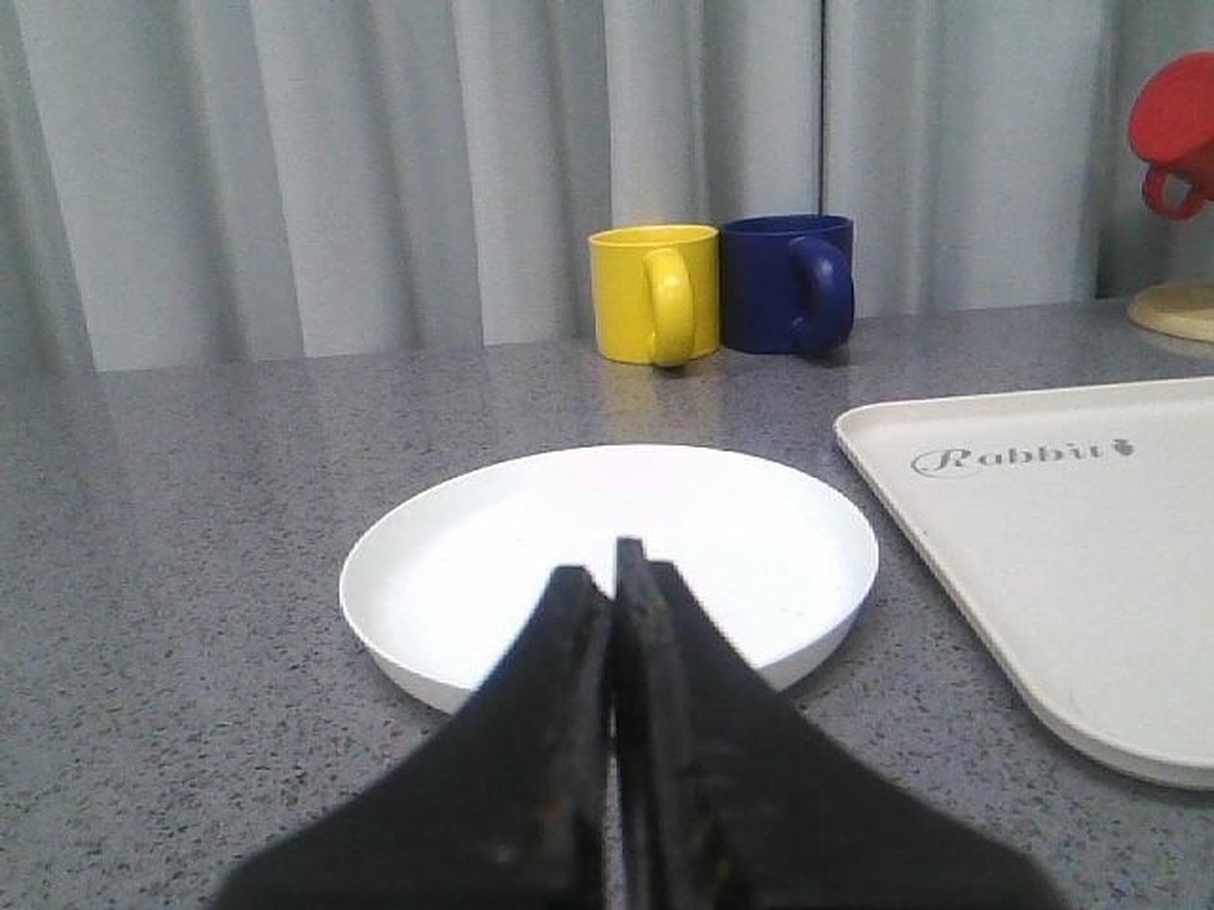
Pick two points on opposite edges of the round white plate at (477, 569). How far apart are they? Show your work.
Physical size ≈ 18.0 cm
Edges: (341, 591), (878, 554)
Size in pixels = √((878 - 341)² + (591 - 554)²) = 538 px
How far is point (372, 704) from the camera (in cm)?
28.5
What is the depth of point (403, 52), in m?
0.672
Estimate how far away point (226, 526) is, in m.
0.421
